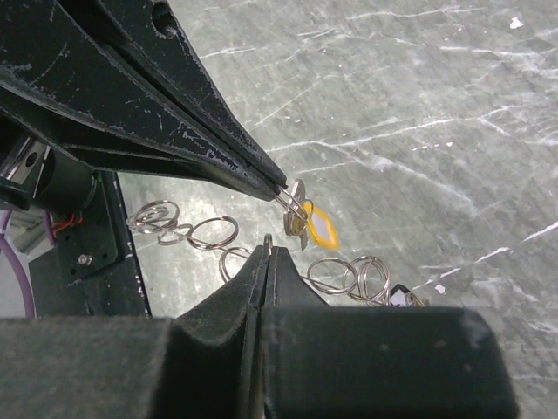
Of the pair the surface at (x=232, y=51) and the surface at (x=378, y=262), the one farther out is the surface at (x=232, y=51).
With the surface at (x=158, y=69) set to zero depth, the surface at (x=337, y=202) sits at 24 cm.
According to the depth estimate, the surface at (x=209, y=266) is 37 cm from the camera.
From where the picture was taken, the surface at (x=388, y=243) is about 33 cm away.
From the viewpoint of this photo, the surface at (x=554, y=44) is 33 cm away.
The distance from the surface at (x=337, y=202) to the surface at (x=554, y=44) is 24 cm.
